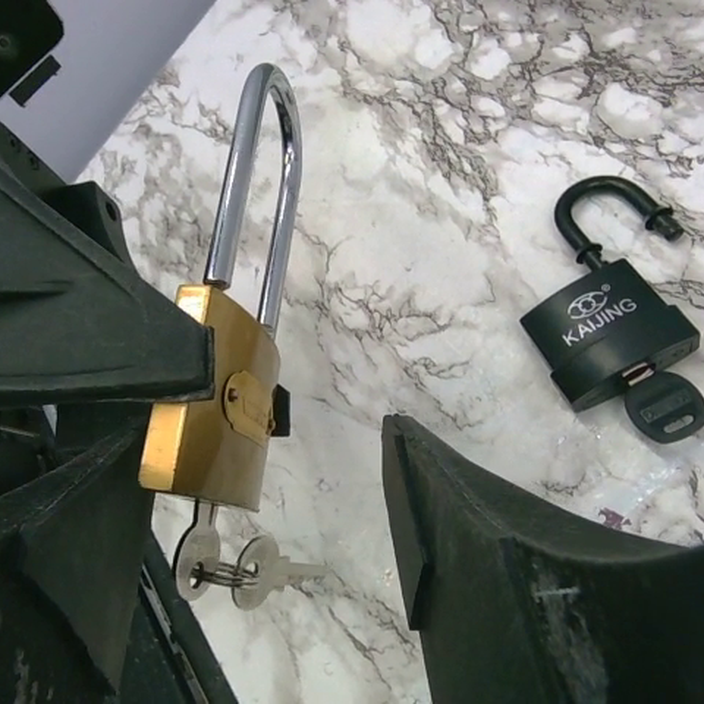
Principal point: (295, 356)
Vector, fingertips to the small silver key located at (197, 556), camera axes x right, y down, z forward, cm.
(-1.7, 2.8, -1.4)

